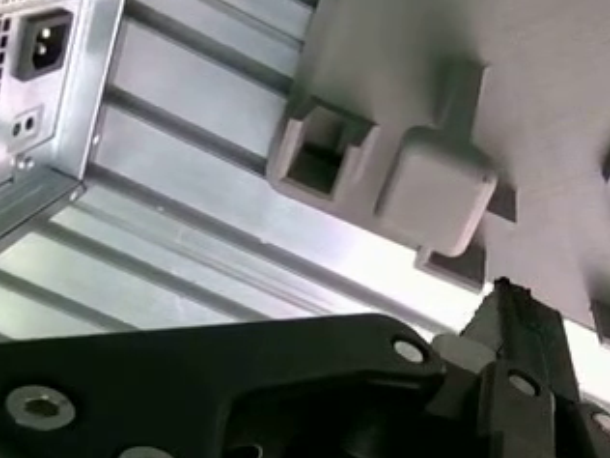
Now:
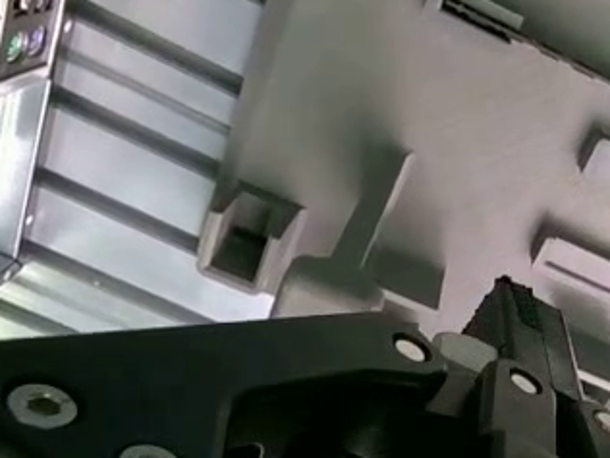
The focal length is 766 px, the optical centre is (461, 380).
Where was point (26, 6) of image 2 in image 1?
out of view
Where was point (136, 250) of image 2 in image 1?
[201, 172]
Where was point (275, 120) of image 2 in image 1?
[351, 32]
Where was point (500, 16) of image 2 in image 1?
out of view
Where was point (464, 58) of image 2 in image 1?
out of view
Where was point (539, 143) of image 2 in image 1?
out of view
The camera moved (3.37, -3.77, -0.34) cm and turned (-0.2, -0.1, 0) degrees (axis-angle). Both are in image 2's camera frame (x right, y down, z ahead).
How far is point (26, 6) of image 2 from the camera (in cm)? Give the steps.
Same point in image 1: out of view, so can't triangulate
Estimated depth: about 27.8 cm
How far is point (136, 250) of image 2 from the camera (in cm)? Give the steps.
Same point in image 1: (201, 172)
Lens distortion: small
With the camera's turn undone = (201, 172) rotated by (0.2, 0.1, 0) degrees = (202, 169)
Shift in y = 169 - 250 = -81 px
Pixels from centre = 169 - 380 = -211 px
Depth = (focal length * move down - pixels from centre * move ahead) / shift = (766 * (-3.77) - (-211) * (-0.34)) / (-81) = (-2887.82 - 71.74) / (-81) = -2959.56 / (-81) = 36.5 cm
